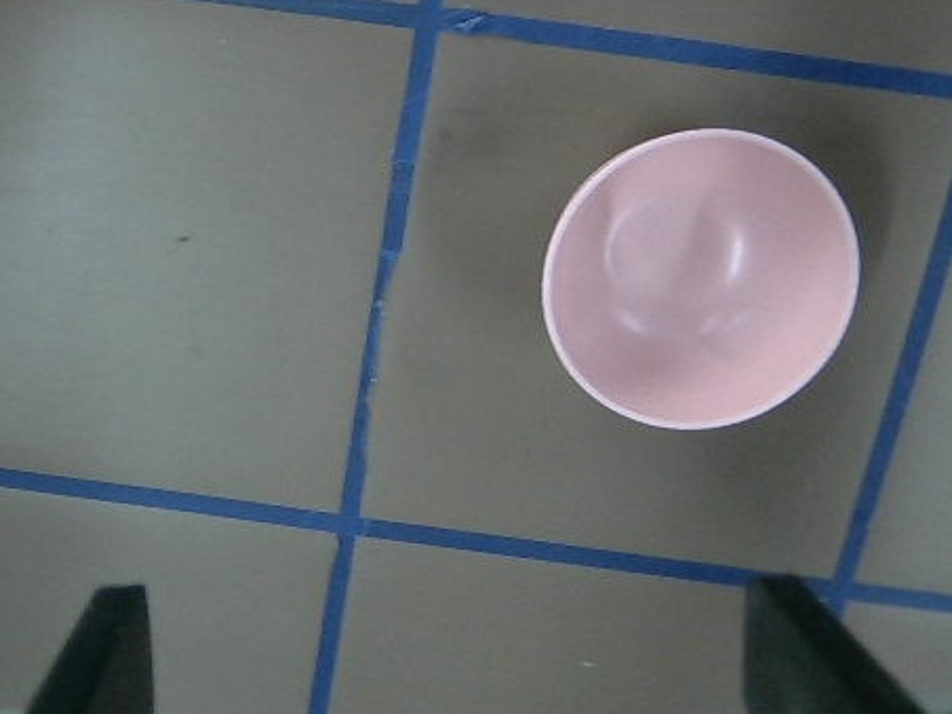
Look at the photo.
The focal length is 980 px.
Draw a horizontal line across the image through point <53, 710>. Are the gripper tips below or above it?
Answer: Above.
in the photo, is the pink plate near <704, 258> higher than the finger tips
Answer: Yes.
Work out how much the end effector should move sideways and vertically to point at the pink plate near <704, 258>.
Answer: Right by 13.1 centimetres, then up by 2.6 centimetres.
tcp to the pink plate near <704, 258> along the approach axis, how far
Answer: 27.0 centimetres.
